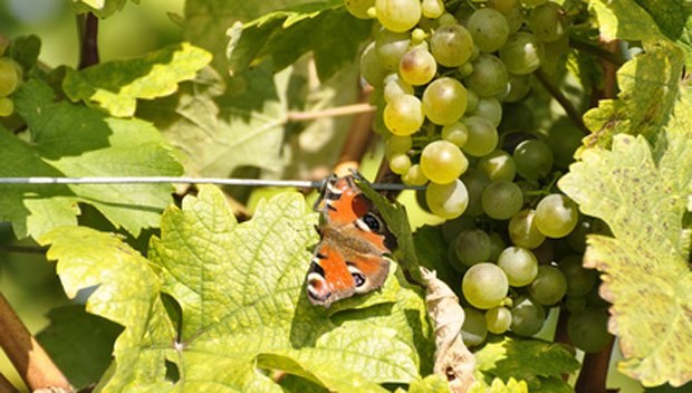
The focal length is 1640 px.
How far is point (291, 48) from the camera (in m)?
0.678
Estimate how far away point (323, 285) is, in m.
0.553
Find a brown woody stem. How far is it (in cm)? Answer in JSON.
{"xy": [560, 99], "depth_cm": 62.9}
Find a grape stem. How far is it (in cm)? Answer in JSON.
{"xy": [330, 112], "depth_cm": 79.5}
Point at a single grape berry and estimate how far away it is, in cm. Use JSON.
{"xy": [484, 285], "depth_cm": 56.9}
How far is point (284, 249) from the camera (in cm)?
57.4
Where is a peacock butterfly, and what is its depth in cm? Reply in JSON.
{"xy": [347, 243], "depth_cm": 55.7}
